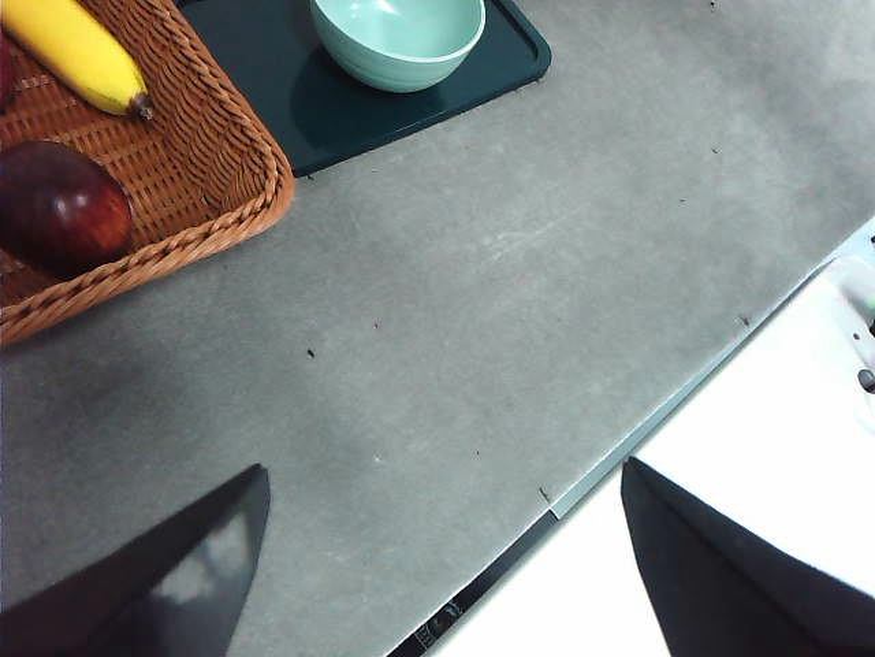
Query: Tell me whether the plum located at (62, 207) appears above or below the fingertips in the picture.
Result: above
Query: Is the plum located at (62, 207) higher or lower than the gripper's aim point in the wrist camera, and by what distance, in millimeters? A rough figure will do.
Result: 24 up
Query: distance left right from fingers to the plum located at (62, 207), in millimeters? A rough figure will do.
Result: 174 to the left
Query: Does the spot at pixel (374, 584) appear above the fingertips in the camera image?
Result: no
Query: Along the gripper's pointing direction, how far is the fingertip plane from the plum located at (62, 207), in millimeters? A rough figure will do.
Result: 176
